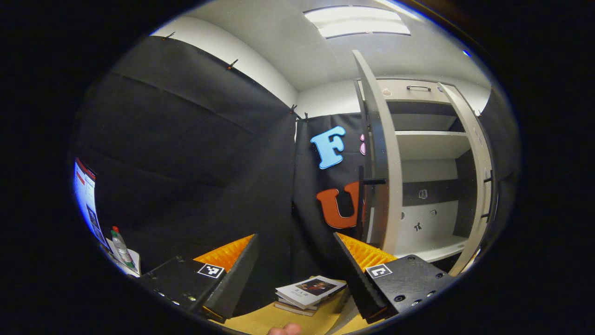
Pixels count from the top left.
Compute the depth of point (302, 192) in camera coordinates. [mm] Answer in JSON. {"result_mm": 1067}
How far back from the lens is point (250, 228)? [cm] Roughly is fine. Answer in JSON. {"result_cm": 72}
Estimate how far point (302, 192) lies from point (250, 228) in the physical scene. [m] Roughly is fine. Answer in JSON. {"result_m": 0.48}
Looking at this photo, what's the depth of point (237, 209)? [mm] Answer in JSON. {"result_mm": 669}
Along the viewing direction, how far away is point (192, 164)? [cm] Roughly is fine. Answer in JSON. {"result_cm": 49}
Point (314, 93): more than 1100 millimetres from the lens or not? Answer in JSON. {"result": true}
